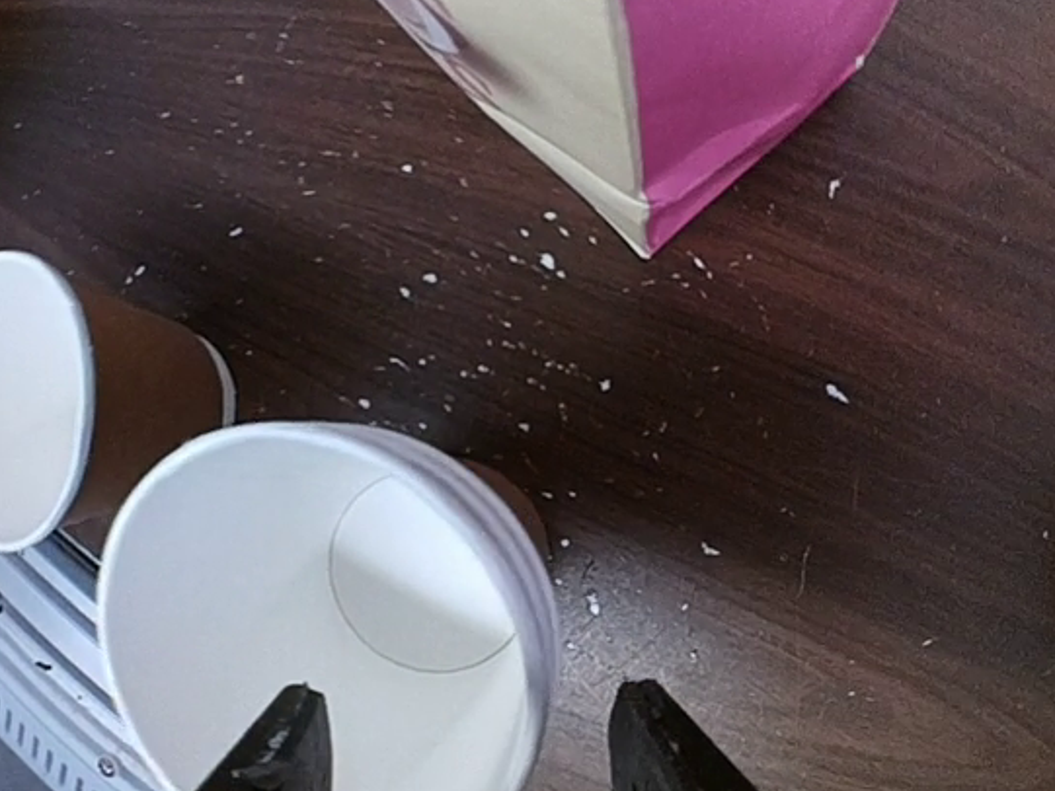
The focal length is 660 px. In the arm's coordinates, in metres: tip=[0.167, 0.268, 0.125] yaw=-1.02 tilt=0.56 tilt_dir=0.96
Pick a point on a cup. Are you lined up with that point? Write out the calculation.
Cup: pixel (57, 388)
Going straight down, the gripper lands at: (557, 567)
Error right in the image ≈ -0.117 m
Error up in the image ≈ 0.056 m
Image right, in the arm's axes = (cos(yaw), sin(yaw)) = (cos(-1.02), sin(-1.02)) = (0.523, -0.852)
Image up, in the arm's axes = (-sin(yaw), cos(yaw)) = (0.852, 0.523)
Move = error right × image right + error up × image up = -0.117 × (0.523, -0.852) + 0.056 × (0.852, 0.523) = (-0.013, 0.129) m
Goal = tip + move = (0.167, 0.268) + (-0.013, 0.129) = (0.154, 0.397) m
Length of the move = √((-0.013)² + 0.129²) = 0.130 m
Lined up (within 0.02 m)? 0.130 ≥ 0.02, so no
